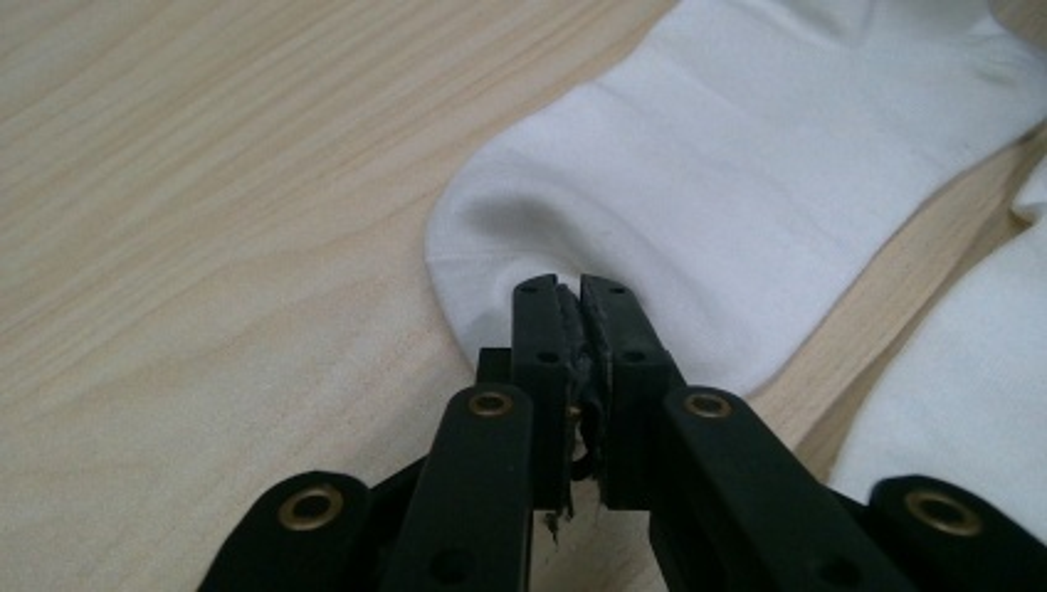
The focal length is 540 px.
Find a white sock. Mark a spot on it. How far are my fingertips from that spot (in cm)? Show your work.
Where the fingertips would meet: at (572, 326), depth ≈ 11.2 cm
White sock: at (717, 178), depth ≈ 13.1 cm
Ahead = object depth − fingertip depth = 13.1 − 11.2 = 1.9 cm
Right of the fingertips ≈ 3.7 cm
Down from the fingertips ≈ -3.5 cm
Straight-line distance = √(ahead² + right² + down²) = √(1.9² + 3.7² + (-3.5)²) = 5.4 cm
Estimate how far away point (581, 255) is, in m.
0.107
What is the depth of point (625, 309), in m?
0.087
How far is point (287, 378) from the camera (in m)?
0.110
